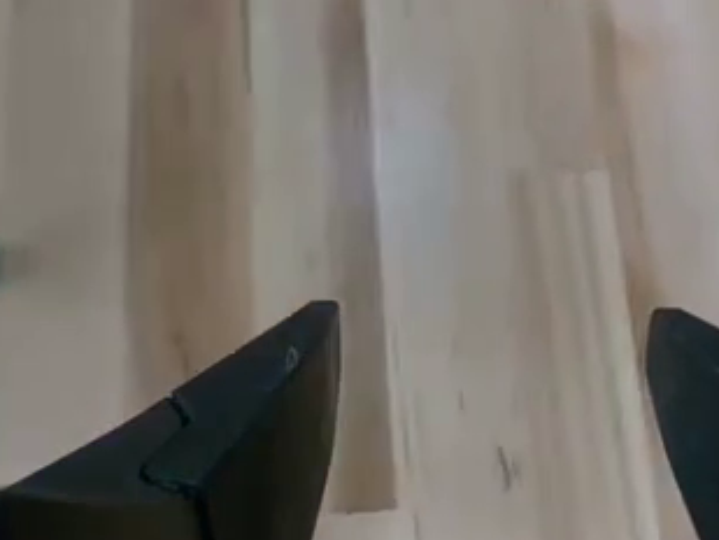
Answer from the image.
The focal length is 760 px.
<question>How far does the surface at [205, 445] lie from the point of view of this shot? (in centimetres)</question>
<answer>Its depth is about 6.8 cm.</answer>
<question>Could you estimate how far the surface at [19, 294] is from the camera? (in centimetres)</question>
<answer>26.5 cm or so.</answer>
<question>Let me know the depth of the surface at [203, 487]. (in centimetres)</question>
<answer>6.3 cm.</answer>
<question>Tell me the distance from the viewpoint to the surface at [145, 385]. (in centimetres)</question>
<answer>Looks like 26.0 cm.</answer>
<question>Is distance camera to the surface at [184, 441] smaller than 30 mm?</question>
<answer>no</answer>
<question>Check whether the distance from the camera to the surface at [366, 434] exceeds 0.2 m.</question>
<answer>yes</answer>
